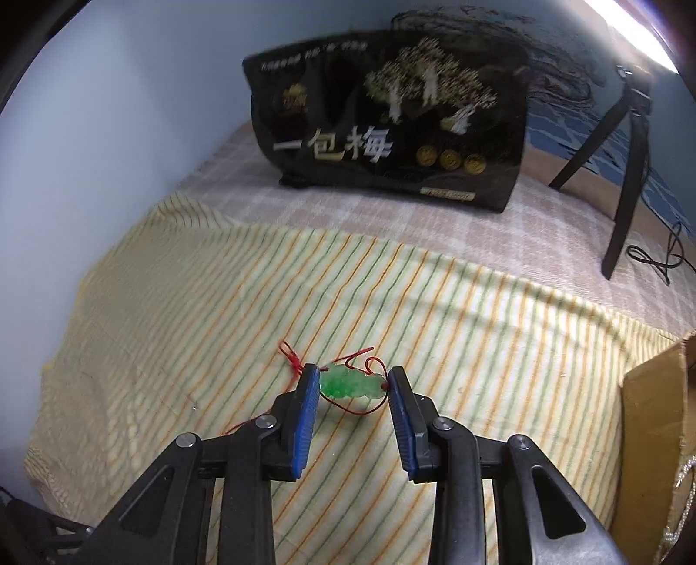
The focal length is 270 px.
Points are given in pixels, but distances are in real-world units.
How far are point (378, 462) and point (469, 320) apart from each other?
0.315 ft

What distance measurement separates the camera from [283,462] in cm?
6.4

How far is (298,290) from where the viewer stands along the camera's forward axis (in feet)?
0.583

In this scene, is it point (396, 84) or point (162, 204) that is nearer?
point (396, 84)

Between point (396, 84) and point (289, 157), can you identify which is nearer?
point (396, 84)

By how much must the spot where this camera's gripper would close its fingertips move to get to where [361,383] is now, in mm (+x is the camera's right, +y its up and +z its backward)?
(4, -2, 5)

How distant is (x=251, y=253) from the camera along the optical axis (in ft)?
0.659

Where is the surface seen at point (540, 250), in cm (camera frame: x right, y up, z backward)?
(15.5, 4.2, -17.4)

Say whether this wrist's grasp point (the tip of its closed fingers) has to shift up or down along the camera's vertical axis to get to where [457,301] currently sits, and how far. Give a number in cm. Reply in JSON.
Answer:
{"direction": "up", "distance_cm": 3.7}

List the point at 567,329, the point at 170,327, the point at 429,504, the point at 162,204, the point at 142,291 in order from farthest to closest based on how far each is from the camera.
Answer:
the point at 162,204, the point at 142,291, the point at 170,327, the point at 567,329, the point at 429,504

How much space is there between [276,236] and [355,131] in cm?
11.0

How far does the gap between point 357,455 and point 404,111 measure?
0.231 m

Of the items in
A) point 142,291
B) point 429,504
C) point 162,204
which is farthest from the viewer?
point 162,204

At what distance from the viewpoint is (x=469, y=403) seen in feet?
0.413

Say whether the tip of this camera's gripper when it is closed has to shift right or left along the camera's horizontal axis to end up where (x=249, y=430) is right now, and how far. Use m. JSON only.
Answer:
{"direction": "left", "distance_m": 0.032}

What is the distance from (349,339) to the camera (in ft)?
0.510

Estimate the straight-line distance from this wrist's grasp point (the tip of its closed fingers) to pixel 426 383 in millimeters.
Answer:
41

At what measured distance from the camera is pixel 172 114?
0.838 ft

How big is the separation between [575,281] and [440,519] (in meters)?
0.200

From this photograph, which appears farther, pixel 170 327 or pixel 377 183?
pixel 377 183

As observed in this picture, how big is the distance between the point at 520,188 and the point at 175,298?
0.346m

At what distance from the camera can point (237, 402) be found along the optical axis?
0.142m

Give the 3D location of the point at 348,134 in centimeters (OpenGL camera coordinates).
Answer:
(-0.2, 13.9, -19.3)

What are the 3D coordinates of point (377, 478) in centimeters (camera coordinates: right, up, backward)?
(1.4, -8.9, -11.3)

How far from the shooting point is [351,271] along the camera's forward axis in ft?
0.593

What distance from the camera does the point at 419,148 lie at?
183mm

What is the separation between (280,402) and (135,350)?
0.171 meters
